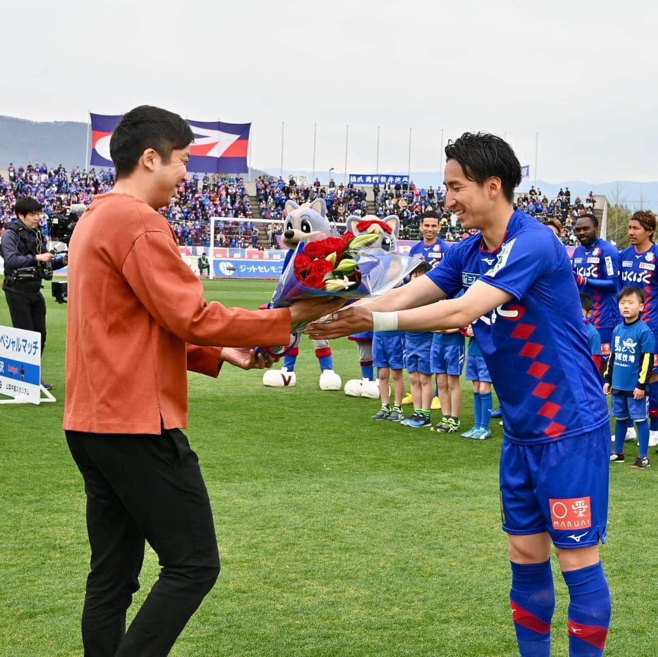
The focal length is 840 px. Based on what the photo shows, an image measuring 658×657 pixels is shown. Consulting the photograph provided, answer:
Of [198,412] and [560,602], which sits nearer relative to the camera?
[560,602]

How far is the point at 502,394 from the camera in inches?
137

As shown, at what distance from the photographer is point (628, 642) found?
4.11m

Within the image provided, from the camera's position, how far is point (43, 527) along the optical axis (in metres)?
5.64

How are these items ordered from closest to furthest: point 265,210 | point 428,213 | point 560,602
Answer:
point 560,602 → point 428,213 → point 265,210

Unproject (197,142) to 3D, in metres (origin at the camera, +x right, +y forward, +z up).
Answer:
(-7.45, 47.97, 10.59)

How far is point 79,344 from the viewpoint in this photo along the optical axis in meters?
2.89

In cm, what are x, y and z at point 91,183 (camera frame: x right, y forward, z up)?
(-1441, 5119, 879)

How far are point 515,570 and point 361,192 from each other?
5204cm

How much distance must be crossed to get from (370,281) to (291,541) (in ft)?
9.04

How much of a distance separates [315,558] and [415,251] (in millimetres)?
7133

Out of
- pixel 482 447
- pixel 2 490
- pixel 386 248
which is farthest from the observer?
pixel 482 447

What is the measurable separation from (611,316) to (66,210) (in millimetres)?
7059

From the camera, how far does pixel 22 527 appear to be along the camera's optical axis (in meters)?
5.63

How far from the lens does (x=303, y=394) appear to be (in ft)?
38.6

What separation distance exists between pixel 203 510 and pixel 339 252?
1033mm

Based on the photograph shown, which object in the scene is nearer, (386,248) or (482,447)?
(386,248)

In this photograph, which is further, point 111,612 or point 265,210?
point 265,210

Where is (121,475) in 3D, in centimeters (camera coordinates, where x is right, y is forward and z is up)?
(-71, 287, -50)

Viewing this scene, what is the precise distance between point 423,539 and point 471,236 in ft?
8.12

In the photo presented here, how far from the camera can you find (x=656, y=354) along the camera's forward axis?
29.8ft

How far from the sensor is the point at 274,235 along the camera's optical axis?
134 ft

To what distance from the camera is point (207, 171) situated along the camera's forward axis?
49.8 metres
